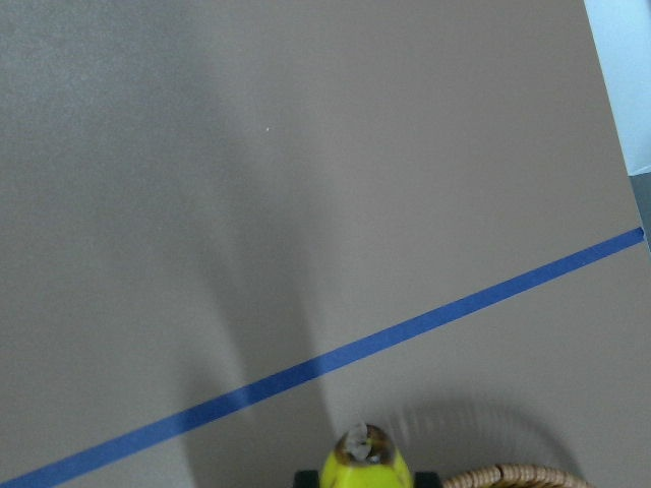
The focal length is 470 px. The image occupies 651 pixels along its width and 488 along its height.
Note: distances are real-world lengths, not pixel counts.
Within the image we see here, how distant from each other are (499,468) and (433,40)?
230 mm

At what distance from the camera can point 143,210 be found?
218 mm

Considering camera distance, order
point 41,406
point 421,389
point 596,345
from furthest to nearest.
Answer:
point 596,345, point 421,389, point 41,406

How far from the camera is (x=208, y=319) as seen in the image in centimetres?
22.6

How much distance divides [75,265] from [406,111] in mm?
186

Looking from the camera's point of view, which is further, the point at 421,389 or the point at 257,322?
the point at 421,389

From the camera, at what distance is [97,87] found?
0.21 meters

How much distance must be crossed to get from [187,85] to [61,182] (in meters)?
0.07

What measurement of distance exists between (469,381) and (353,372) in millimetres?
73

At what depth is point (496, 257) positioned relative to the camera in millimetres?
279

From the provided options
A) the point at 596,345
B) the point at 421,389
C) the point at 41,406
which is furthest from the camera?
the point at 596,345

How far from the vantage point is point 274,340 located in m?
0.23

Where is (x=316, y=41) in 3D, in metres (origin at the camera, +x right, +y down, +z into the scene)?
(-0.005, -0.106, 0.247)

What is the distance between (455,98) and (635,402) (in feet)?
0.77

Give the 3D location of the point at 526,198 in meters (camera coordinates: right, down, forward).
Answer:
(0.123, -0.027, 0.287)

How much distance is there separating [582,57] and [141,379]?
1.062 feet

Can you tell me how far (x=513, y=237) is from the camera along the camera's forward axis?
11.13 inches

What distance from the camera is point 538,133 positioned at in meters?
0.29

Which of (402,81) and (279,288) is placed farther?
(402,81)

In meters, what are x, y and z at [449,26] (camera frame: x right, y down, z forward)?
(0.072, -0.125, 0.272)

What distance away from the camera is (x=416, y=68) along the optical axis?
265mm

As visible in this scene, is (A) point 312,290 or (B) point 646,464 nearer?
(A) point 312,290

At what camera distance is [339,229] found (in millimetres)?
248
